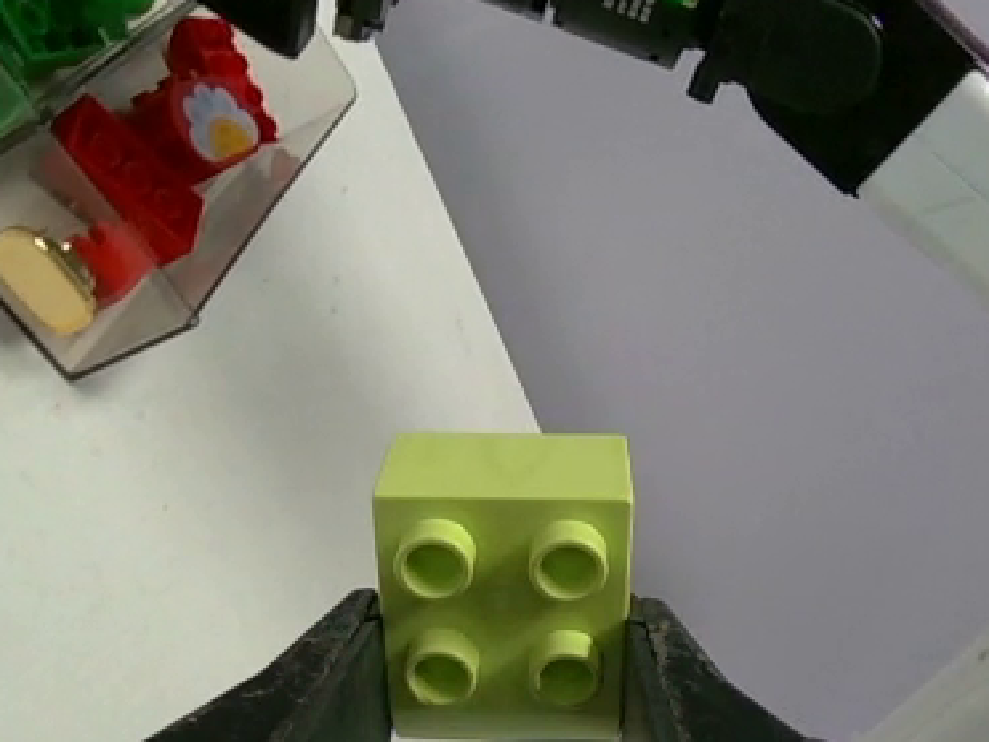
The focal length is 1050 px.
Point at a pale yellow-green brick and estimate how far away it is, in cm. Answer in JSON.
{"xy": [503, 530], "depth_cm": 13.1}
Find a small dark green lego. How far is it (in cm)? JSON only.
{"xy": [43, 33], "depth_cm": 39.3}
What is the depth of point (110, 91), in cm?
45.4
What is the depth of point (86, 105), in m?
0.402
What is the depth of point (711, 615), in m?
0.829
